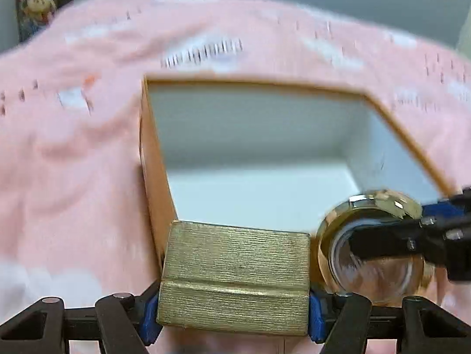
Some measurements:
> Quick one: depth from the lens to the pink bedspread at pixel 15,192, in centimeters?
26.4 cm
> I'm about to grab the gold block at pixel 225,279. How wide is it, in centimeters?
5.5 cm
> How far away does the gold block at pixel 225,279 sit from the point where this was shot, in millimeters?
117 mm
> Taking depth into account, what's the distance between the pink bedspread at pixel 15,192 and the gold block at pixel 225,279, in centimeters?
26.0 cm
